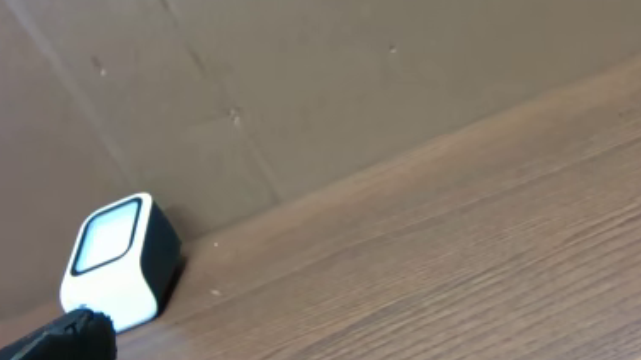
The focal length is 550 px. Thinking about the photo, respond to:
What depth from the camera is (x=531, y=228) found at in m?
0.416

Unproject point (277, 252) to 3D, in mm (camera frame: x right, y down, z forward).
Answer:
(-40, 73, 581)

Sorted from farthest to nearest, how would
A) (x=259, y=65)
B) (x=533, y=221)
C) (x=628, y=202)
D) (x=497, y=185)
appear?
(x=259, y=65) > (x=497, y=185) > (x=533, y=221) > (x=628, y=202)

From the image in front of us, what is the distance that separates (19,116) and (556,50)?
0.603 metres

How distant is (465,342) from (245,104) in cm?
38.1

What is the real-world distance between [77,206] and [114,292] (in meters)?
0.178

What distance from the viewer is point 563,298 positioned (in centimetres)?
34.1

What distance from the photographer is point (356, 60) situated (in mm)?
604

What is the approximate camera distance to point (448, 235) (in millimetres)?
463

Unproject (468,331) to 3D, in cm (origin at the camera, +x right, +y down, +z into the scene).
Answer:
(9.8, 10.0, 35.9)

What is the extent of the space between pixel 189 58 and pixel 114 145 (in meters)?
0.138

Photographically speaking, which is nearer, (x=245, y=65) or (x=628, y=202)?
(x=628, y=202)

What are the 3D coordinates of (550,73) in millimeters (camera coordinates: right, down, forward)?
(264, -121, 598)

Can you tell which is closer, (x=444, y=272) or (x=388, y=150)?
(x=444, y=272)

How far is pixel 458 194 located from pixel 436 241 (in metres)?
0.068

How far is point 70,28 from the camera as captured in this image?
0.606m

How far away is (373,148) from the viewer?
2.126ft

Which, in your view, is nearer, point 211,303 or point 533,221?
point 533,221

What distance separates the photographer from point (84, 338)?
0.310 ft

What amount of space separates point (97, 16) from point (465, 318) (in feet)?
1.574

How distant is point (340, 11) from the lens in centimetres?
58.2

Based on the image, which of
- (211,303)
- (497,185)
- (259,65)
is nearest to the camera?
(497,185)

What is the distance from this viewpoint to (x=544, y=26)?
0.574 meters
